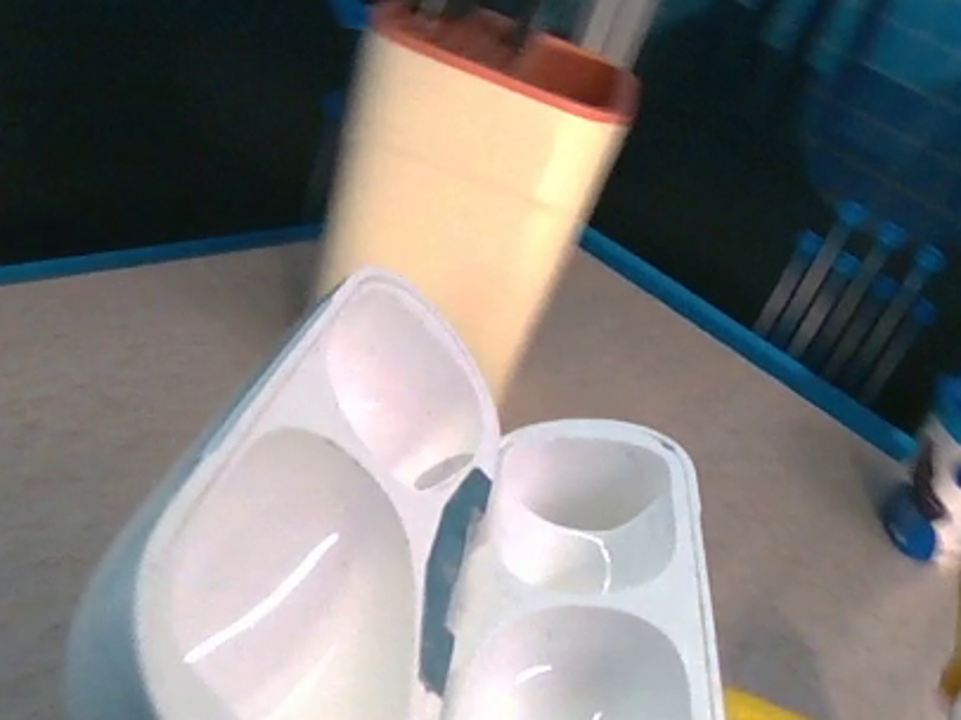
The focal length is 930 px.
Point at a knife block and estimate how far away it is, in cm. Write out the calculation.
Pixel: (476, 148)
Opposite edges: (342, 132), (576, 241)
Size in the image = sqrt((576 - 342)^2 + (241 - 132)^2) = 258 px
Actual size ≈ 12.8 cm
Distance from the camera = focal length * actual size / size in the image = 930 * 12.8 / 258 = 46.1 cm
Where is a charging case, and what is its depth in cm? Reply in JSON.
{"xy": [403, 633], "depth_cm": 6.4}
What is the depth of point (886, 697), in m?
0.48
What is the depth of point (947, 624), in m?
0.56
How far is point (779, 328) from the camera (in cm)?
82.3
